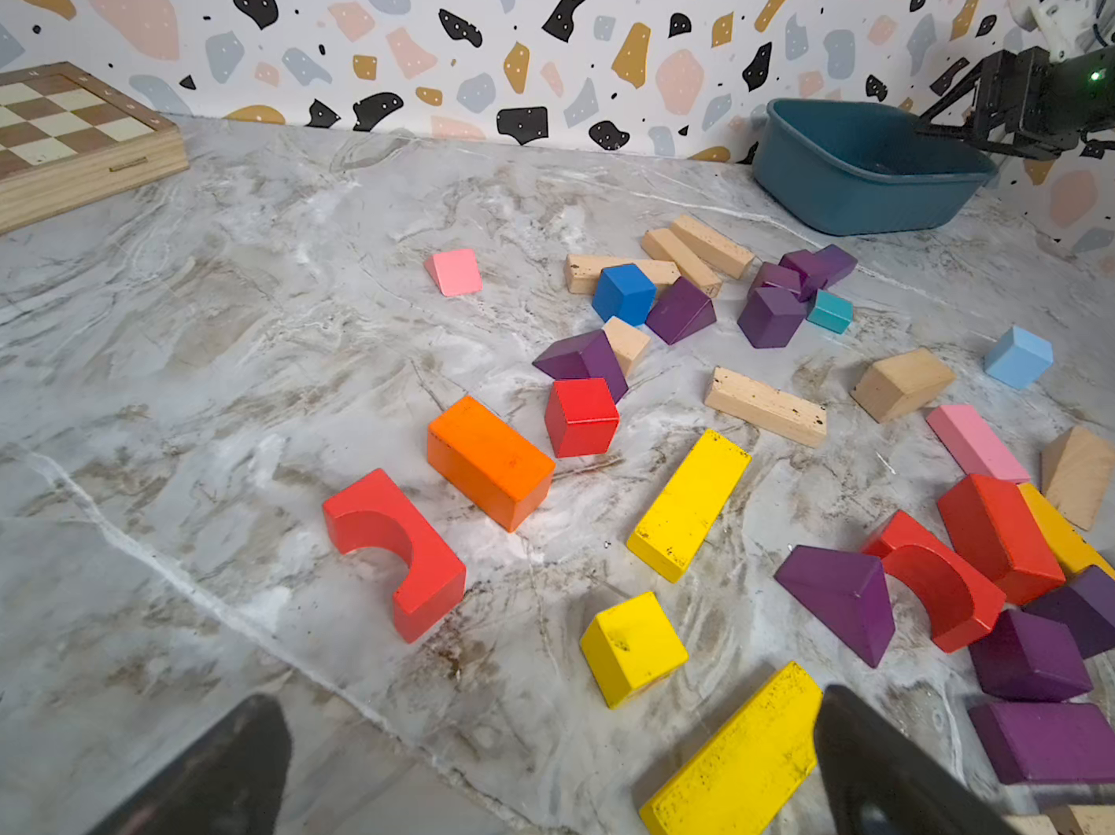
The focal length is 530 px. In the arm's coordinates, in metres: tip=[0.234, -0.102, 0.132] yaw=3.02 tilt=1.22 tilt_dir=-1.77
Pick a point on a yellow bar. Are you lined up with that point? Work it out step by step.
Yellow bar: at (1076, 553)
Where the gripper would land if lowered vertically: (484, 819)
Error right in the picture ≈ 0.322 m
Error up in the picture ≈ 0.118 m
Picture right, in the arm's axes = (cos(yaw), sin(yaw)) = (cos(3.02), sin(3.02)) = (-0.993, 0.121)
Picture up, in the arm's axes = (-sin(yaw), cos(yaw)) = (-0.121, -0.993)
Move = error right × picture right + error up × picture up = 0.322 × (-0.993, 0.121) + 0.118 × (-0.121, -0.993) = (-0.334, -0.078) m
Goal = tip + move = (0.234, -0.102) + (-0.334, -0.078) = (-0.100, -0.180) m
Distance to move = √((-0.334)² + (-0.078)²) = 0.343 m
Lined up (within 0.02 m)? 0.343 ≥ 0.02, so no
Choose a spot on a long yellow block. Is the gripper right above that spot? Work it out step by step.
Long yellow block: at (720, 800)
Where the gripper would land if lowered vertically: (484, 819)
Error right in the picture ≈ 0.080 m
Error up in the picture ≈ 0.005 m
Picture right, in the arm's axes = (cos(yaw), sin(yaw)) = (cos(3.02), sin(3.02)) = (-0.993, 0.121)
Picture up, in the arm's axes = (-sin(yaw), cos(yaw)) = (-0.121, -0.993)
Move = error right × picture right + error up × picture up = 0.080 × (-0.993, 0.121) + 0.005 × (-0.121, -0.993) = (-0.080, 0.005) m
Goal = tip + move = (0.234, -0.102) + (-0.080, 0.005) = (0.154, -0.097) m
Distance to move = √((-0.080)² + 0.005²) = 0.080 m
Lined up (within 0.02 m)? 0.080 ≥ 0.02, so no
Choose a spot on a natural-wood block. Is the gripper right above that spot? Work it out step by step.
Natural-wood block: at (773, 410)
Where the gripper would land if lowered vertically: (484, 819)
Error right in the picture ≈ 0.160 m
Error up in the picture ≈ 0.193 m
Picture right, in the arm's axes = (cos(yaw), sin(yaw)) = (cos(3.02), sin(3.02)) = (-0.993, 0.121)
Picture up, in the arm's axes = (-sin(yaw), cos(yaw)) = (-0.121, -0.993)
Move = error right × picture right + error up × picture up = 0.160 × (-0.993, 0.121) + 0.193 × (-0.121, -0.993) = (-0.182, -0.172) m
Goal = tip + move = (0.234, -0.102) + (-0.182, -0.172) = (0.052, -0.274) m
Distance to move = √((-0.182)² + (-0.172)²) = 0.250 m
Lined up (within 0.02 m)? 0.250 ≥ 0.02, so no
